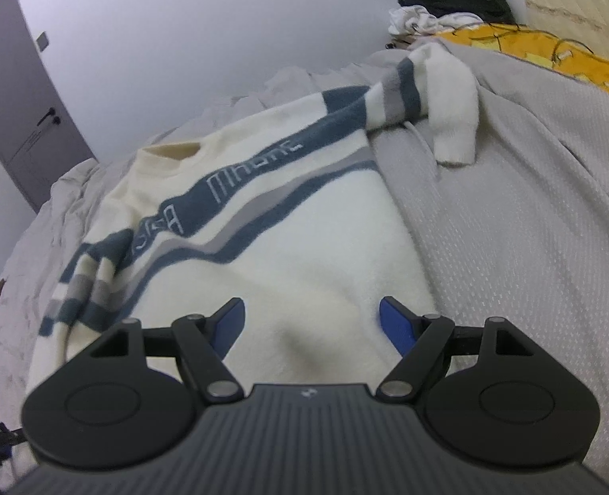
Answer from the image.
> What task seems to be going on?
The gripper seems to be about to fold or pick up a striped sweater.
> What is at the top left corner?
It is a grey door with a dark handle.
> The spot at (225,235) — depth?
30.5 cm.
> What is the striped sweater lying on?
A grey bed cover
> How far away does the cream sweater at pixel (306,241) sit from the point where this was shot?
26.2 cm.
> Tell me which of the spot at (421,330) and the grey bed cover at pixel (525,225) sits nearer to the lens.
The spot at (421,330).
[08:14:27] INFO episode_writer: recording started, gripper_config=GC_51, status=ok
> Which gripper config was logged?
The logged gripper config is GC_51.
